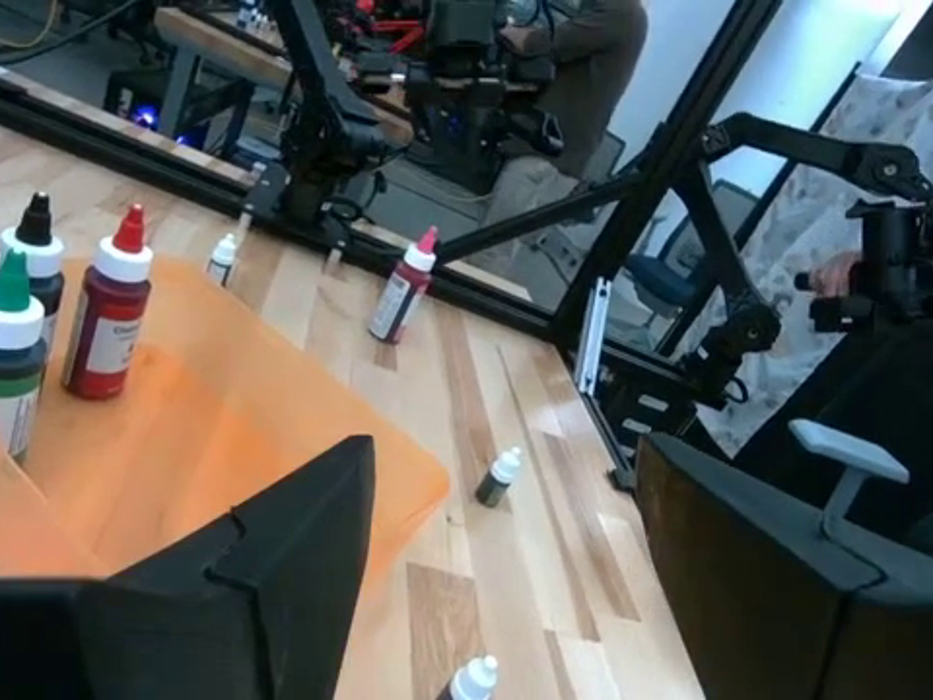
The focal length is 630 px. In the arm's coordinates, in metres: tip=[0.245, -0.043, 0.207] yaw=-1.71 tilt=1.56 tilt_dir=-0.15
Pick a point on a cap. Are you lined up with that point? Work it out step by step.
Cap: pixel (2, 327)
Spot straight below the gripper: below the image
Offset right in the image ≈ -0.170 m
Offset up in the image ≈ 0.153 m
Image right, in the arm's axes = (cos(yaw), sin(yaw)) = (cos(-1.71), sin(-1.71)) = (-0.139, -0.990)
Image up, in the arm's axes = (-sin(yaw), cos(yaw)) = (0.990, -0.139)
Move = offset right × image right + offset up × image up = -0.170 × (-0.139, -0.990) + 0.153 × (0.990, -0.139) = (0.175, 0.147) m
New position = tip + move = (0.245, -0.043) + (0.175, 0.147) = (0.420, 0.104) m
Length of the move = √(0.175² + 0.147²) = 0.229 m
Lined up (within 0.02 m)? 0.229 ≥ 0.02, so no
